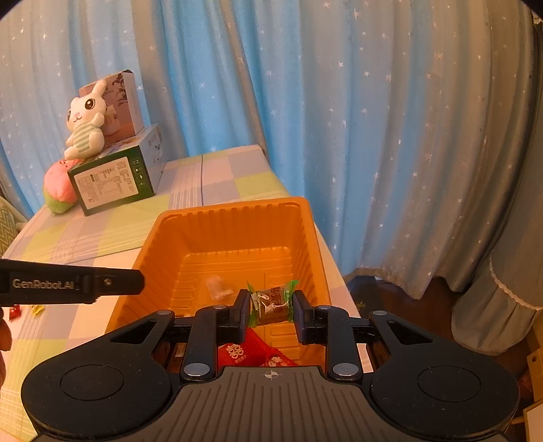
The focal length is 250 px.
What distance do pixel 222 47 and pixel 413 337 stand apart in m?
0.80

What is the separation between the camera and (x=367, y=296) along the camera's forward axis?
1.16 meters

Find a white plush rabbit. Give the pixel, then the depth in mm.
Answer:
(83, 125), 429 mm

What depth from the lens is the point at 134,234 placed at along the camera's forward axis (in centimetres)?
43.2

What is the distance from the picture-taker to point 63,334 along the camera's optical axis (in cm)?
25.9

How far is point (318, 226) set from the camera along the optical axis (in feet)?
3.23

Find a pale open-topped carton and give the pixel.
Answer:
[122,102]

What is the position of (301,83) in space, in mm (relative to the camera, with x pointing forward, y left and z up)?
(677, -95, 462)

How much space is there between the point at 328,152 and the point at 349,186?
16.1 cm

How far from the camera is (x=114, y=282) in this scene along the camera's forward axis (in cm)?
13.2

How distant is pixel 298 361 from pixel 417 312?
43.12 inches

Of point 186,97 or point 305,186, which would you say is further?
point 305,186

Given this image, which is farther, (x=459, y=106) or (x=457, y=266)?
(x=457, y=266)

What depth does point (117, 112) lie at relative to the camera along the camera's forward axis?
512 millimetres

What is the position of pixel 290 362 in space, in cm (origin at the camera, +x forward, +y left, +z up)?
(21.9, -1.9, -12.0)

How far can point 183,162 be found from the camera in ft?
2.26

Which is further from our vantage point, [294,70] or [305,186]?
[305,186]

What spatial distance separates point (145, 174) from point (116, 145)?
132mm

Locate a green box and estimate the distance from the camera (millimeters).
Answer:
(113,180), 488 millimeters

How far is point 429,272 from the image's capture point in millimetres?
965
